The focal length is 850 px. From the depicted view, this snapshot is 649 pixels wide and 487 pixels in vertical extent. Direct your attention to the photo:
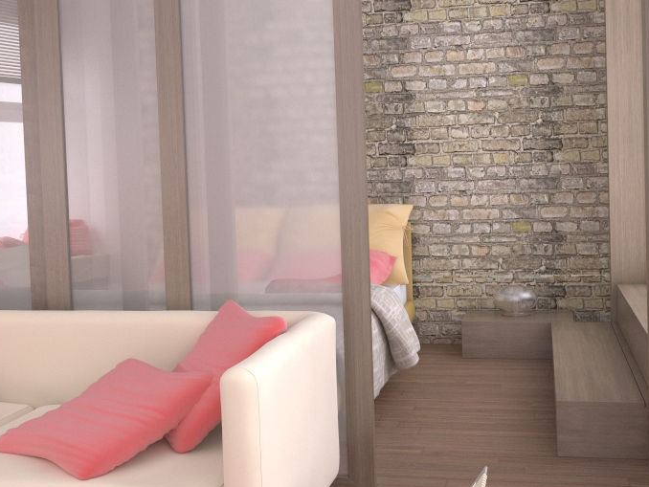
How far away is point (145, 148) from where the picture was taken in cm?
335

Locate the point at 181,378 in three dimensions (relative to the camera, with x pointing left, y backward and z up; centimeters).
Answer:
(43, -261, -41)

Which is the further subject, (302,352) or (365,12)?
(365,12)

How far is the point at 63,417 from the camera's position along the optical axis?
8.39ft

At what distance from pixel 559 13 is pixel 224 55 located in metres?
3.16

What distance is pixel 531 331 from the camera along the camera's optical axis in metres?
5.35

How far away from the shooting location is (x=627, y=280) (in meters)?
5.17

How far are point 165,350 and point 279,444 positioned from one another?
877 millimetres

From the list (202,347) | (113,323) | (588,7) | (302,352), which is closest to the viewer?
(302,352)

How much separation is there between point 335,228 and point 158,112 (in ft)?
2.68

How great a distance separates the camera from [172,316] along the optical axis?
3.07m

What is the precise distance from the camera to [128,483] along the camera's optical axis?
230 centimetres

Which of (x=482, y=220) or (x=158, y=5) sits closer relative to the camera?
(x=158, y=5)

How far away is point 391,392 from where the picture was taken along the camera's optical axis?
473 cm

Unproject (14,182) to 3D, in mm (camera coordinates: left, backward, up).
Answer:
(1272, -3558, 254)

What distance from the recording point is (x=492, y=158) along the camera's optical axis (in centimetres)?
574

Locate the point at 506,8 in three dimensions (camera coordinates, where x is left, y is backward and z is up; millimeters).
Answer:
(-1233, -5619, 1593)

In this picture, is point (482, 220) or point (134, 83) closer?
point (134, 83)

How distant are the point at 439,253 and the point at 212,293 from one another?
2.88 m

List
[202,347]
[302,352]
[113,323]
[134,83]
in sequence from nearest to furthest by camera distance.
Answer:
[302,352] → [202,347] → [113,323] → [134,83]

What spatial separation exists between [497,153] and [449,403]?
6.52ft

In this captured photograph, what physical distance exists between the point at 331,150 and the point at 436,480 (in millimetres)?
1377

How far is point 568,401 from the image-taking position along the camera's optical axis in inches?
141
